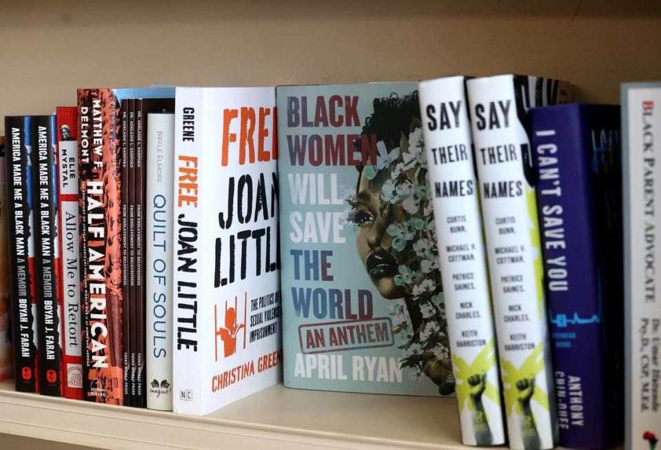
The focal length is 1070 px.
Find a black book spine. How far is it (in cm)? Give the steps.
Pixel: (132, 241)
Edges: (130, 100), (132, 404)
Size in pixels = √((132 - 130)² + (404 - 100)²) = 304 px
True size ≈ 22.0 cm
Distance from the camera = focal length · true size / size in pixels = 1070 · 22.0 / 304 = 77.4 cm
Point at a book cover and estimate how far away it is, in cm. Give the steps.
Pixel: (463, 258)
Edges: (441, 79), (485, 443)
Size in pixels = √((485 - 441)² + (443 - 79)²) = 367 px
True size ≈ 23.1 cm
Distance from the camera = focal length · true size / size in pixels = 1070 · 23.1 / 367 = 67.3 cm
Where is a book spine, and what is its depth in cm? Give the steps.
Pixel: (514, 251)
Edges: (500, 78), (531, 447)
Size in pixels = √((531 - 500)² + (447 - 78)²) = 370 px
True size ≈ 23.1 cm
Distance from the camera = focal length · true size / size in pixels = 1070 · 23.1 / 370 = 66.8 cm
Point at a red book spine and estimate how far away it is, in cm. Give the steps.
Pixel: (100, 243)
Edges: (97, 89), (103, 400)
Size in pixels = √((103 - 97)² + (400 - 89)²) = 311 px
True size ≈ 22.6 cm
Distance from the camera = focal length · true size / size in pixels = 1070 · 22.6 / 311 = 77.8 cm
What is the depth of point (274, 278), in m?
0.840
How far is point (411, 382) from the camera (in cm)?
80.2
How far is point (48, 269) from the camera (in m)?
0.813
